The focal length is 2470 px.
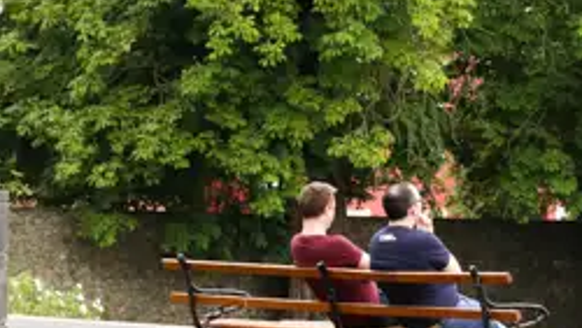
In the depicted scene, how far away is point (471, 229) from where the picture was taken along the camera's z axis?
4473 centimetres

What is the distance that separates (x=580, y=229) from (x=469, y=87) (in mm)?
5047

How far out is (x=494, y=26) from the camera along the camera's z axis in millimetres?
40551

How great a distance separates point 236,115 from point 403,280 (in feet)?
65.1

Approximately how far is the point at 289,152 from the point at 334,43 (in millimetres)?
2307

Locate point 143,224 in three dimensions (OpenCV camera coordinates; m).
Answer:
(-2.41, 0.99, 40.22)

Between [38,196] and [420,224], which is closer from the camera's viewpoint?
[420,224]

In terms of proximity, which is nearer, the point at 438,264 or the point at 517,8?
the point at 438,264

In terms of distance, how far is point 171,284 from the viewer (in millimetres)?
40376

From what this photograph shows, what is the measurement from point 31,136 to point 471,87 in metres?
7.74

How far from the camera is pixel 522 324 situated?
16.4 meters

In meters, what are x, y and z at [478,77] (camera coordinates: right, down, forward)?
(3.18, -1.46, 41.94)

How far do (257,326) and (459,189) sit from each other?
1017 inches

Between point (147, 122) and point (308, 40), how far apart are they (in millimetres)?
2667

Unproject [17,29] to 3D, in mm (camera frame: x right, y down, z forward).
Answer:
(-4367, -2155, 39297)

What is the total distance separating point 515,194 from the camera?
40561 mm

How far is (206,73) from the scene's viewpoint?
35713mm

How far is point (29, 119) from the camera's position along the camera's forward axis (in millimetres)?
37651

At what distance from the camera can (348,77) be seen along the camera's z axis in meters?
36.2

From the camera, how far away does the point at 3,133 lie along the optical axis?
135 ft
